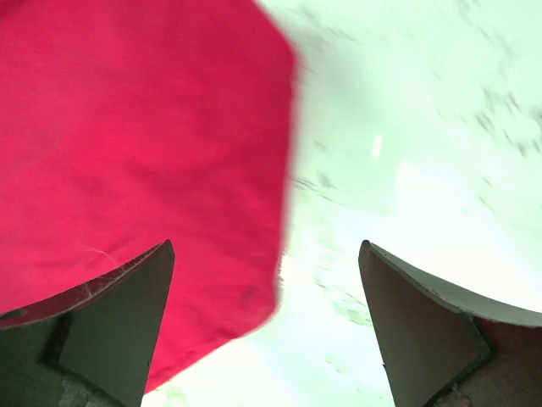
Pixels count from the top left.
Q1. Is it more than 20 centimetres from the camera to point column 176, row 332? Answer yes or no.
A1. yes

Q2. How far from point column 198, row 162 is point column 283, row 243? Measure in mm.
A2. about 80 millimetres

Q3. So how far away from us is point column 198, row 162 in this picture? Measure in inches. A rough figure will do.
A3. about 9 inches

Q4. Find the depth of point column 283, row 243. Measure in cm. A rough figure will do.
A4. about 23 centimetres

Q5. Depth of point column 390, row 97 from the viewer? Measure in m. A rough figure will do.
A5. about 0.19 metres

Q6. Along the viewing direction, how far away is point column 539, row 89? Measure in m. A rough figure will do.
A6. about 0.17 metres

